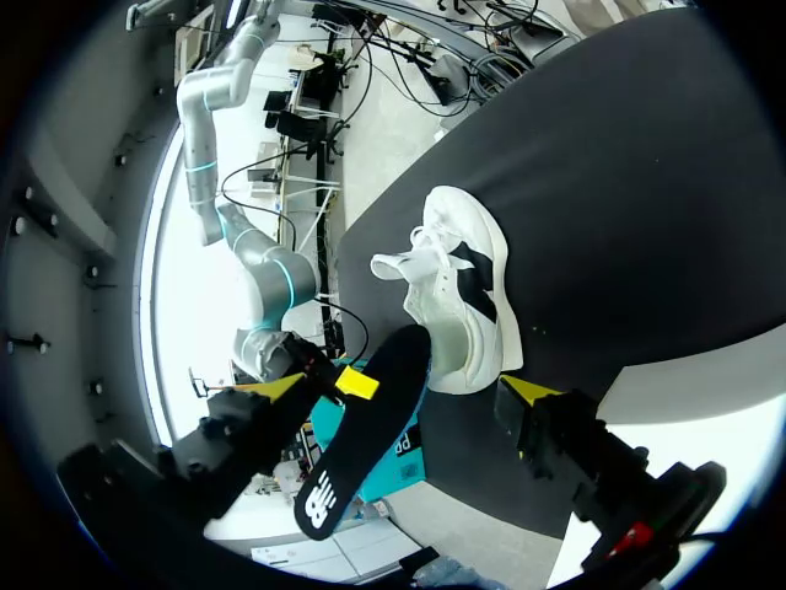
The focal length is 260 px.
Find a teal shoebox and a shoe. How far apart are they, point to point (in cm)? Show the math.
Teal shoebox: at (399, 467), depth ≈ 45.7 cm
Shoe: at (451, 269), depth ≈ 29.3 cm
Offset in the image plane ≈ 40.7 cm
Depth offset = 45.7 - 29.3 = 16.4 cm
Total distance = √(offset in the image plane² + depth offset²) = √(40.7² + 16.4²) = 43.9 cm
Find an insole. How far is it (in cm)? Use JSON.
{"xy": [372, 424], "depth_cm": 21.4}
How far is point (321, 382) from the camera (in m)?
0.289
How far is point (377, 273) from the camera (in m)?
0.299
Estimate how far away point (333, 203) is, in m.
3.270
